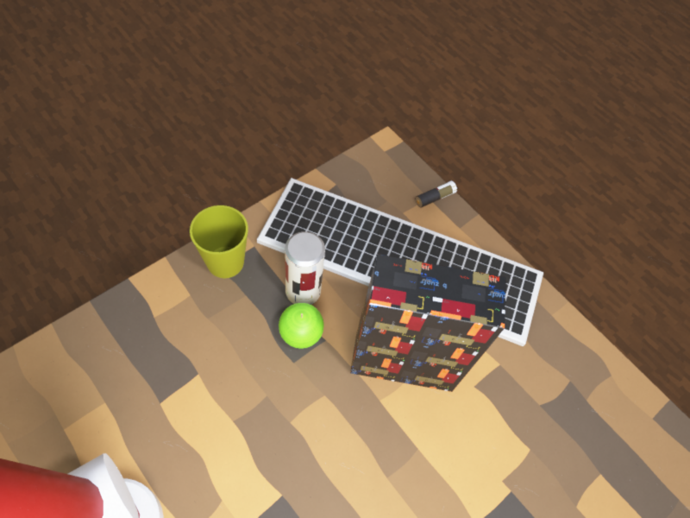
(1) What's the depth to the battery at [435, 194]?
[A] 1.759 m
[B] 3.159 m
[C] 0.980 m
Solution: C
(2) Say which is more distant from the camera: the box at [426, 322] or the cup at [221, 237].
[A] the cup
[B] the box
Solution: A
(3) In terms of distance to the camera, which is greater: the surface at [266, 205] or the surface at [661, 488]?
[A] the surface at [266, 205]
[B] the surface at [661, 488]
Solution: A
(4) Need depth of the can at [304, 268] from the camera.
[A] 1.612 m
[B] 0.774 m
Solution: B
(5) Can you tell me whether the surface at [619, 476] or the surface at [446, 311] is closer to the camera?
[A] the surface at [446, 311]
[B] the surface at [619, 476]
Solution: A
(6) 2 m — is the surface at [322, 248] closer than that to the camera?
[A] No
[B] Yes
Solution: B
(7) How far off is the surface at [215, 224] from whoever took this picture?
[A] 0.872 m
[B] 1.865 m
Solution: A
